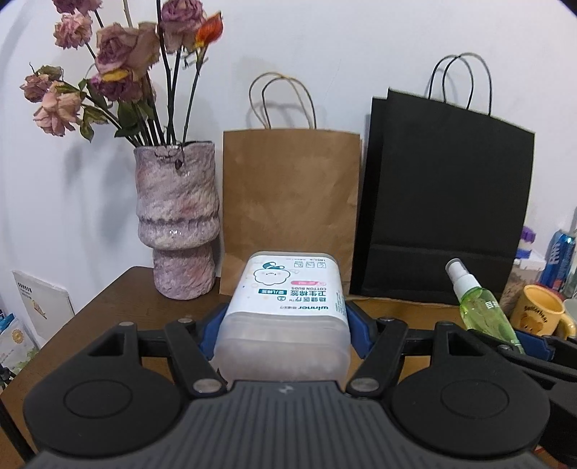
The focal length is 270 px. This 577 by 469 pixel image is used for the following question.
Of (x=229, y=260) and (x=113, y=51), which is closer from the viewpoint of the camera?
(x=113, y=51)

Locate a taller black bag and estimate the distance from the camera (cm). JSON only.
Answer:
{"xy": [444, 195], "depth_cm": 30.6}

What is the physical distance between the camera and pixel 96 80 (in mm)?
201

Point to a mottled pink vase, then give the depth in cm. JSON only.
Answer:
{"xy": [179, 220], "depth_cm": 34.8}

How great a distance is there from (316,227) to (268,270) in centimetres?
24.1

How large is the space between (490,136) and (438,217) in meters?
0.143

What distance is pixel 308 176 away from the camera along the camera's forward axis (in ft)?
1.204

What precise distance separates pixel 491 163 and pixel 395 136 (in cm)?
15.0

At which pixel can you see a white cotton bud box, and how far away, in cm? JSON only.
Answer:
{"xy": [285, 310], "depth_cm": 12.0}

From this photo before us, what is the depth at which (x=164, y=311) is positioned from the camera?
1.231 ft

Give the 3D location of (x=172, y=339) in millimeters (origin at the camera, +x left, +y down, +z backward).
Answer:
(40, 34, -84)

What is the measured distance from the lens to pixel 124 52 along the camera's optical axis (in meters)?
0.191

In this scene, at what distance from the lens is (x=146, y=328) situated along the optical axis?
333 millimetres

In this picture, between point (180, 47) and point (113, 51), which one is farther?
point (180, 47)

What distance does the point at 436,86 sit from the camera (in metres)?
0.345

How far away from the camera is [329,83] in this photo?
1.215 ft

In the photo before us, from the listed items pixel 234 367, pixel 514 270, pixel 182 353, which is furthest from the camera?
pixel 514 270

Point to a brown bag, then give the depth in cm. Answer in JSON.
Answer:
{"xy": [290, 202], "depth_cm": 37.9}

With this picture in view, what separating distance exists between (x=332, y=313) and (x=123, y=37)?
0.312m

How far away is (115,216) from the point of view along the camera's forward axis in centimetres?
49.5

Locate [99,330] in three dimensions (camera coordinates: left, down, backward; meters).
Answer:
(0.273, 0.130, -0.307)

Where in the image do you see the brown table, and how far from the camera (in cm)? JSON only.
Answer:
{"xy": [108, 310], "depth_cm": 35.2}
